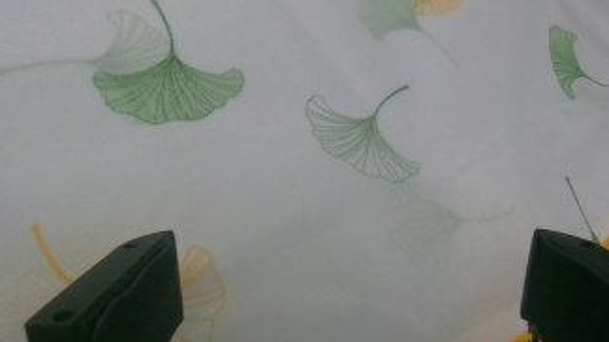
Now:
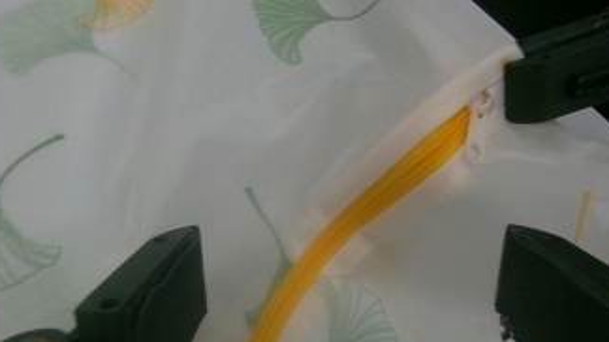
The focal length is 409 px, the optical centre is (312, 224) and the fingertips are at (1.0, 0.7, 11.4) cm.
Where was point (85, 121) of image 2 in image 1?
[420, 80]
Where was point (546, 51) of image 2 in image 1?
out of view
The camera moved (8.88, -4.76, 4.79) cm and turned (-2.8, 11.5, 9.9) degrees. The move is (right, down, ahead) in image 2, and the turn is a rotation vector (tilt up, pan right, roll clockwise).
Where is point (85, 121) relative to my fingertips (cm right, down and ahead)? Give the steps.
In image 1: (420, 80)
Lens distortion: small
Corrected for the turn = (420, 80) rotated by (2.8, -11.5, -9.9) degrees = (310, 52)
Shift in x = 310 - 85 = 225 px
Pixels from centre = 310 - 312 = -2 px
Depth = (focal length · move right - pixels from centre · move ahead) / shift = (409 · 8.88 - (-2) · 4.79) / 225 = (3631.92 - (-9.58)) / 225 = 3641.5 / 225 = 16.2 cm
Right of the camera = (x - centre x) · depth / focal length = (85 - 312) · 16.2 / 409 = -9.0 cm
Down from the camera = (y - centre y) · depth / focal length = (121 - 224) · 16.2 / 409 = -4.1 cm
From the fingertips = (right, down, depth) - fingertips = (-9.0, -4.1, 16.2) - (1.0, 0.7, 11.4) = (-10.0, -4.8, 4.8) cm
Would closing now pinch that exact spot? no
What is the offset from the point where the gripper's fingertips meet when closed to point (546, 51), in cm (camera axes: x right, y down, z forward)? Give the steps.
In image 1: out of view, so can't triangulate
Estimated depth ≈ 12.9 cm
Right of the camera = (x - centre x) · depth / focal length = (546 - 312) · 12.9 / 409 = 7.4 cm
Down from the camera = (y - centre y) · depth / focal length = (51 - 224) · 12.9 / 409 = -5.5 cm
From the fingertips = (right, down, depth) - fingertips = (7.4, -5.5, 12.9) - (1.0, 0.7, 11.4) = (6.4, -6.2, 1.5) cm
Would closing now pinch that exact spot? no
